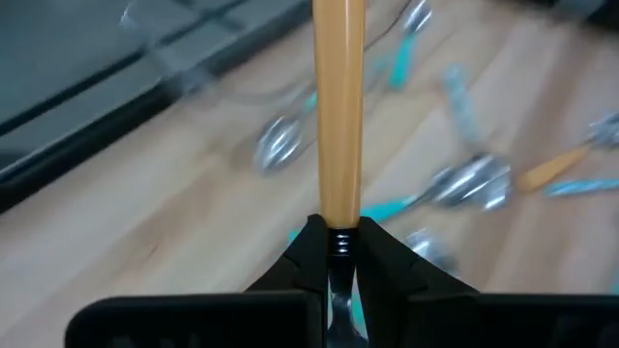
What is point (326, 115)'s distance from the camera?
3.80 inches

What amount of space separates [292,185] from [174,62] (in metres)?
0.217

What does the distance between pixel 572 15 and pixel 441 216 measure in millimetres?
468

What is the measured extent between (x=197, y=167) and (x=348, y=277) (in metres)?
0.243

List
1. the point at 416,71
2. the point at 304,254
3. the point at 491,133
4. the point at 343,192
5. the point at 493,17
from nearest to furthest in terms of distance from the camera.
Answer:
the point at 304,254, the point at 343,192, the point at 491,133, the point at 416,71, the point at 493,17

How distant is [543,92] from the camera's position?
1.319 ft

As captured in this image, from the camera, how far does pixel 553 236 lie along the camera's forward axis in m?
0.284

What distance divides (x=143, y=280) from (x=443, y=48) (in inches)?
18.07

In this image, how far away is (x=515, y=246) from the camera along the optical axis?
27.6 centimetres

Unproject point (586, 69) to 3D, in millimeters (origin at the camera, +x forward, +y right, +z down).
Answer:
(437, 386, -152)

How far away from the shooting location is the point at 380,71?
0.405 meters

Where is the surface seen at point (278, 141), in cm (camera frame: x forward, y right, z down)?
(32.6, -3.6, -3.7)

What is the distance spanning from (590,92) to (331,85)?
48.5 cm

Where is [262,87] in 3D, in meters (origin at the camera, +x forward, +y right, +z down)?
(0.374, -0.060, -0.107)

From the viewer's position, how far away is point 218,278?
24.6 cm

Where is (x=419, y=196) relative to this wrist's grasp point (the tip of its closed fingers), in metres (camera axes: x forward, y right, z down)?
(0.189, 0.092, 0.000)

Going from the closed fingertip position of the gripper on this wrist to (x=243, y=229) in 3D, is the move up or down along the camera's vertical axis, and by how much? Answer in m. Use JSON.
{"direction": "down", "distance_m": 0.026}

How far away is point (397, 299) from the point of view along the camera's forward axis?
0.066 m

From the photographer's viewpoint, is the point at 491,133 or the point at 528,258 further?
the point at 491,133

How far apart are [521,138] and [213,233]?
0.346 meters

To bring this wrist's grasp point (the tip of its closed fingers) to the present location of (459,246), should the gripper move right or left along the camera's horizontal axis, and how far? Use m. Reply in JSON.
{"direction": "right", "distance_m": 0.119}

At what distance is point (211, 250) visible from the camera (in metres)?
0.259

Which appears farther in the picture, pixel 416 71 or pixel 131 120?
pixel 416 71

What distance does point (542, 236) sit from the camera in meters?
0.283

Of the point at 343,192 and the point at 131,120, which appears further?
the point at 131,120

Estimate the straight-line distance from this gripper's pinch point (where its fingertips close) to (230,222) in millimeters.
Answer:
185

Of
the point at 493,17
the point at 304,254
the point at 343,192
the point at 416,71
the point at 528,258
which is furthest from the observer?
the point at 493,17
